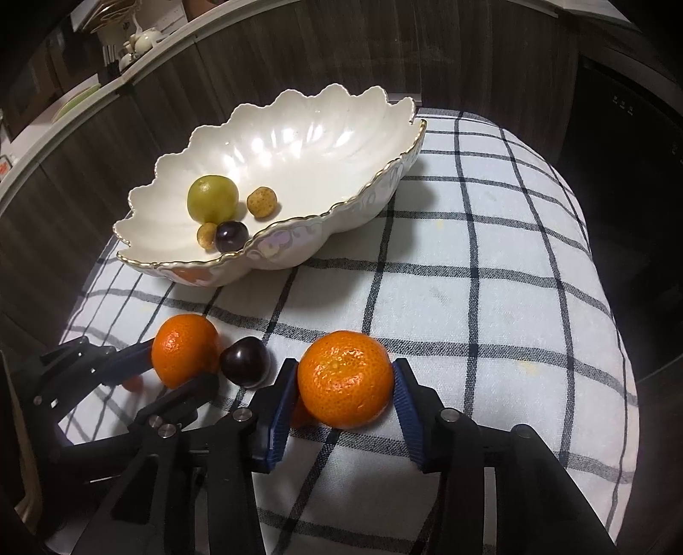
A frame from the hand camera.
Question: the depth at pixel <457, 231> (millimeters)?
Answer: 169 mm.

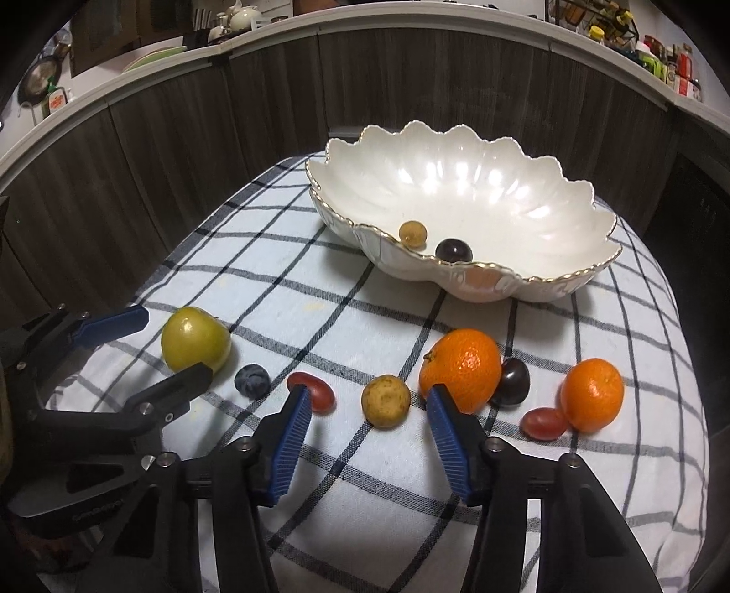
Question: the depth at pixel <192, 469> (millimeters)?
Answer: 65 mm.

